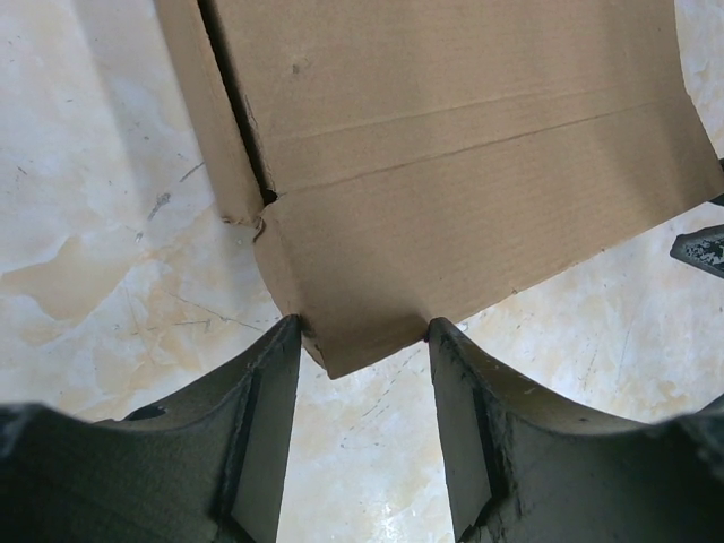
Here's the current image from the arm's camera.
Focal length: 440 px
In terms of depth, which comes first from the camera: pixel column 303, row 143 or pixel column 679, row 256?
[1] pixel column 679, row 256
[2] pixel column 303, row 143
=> [2] pixel column 303, row 143
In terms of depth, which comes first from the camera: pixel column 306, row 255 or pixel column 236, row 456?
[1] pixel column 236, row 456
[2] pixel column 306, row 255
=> [1] pixel column 236, row 456
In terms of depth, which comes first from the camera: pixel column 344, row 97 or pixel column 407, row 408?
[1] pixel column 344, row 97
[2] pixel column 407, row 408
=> [1] pixel column 344, row 97
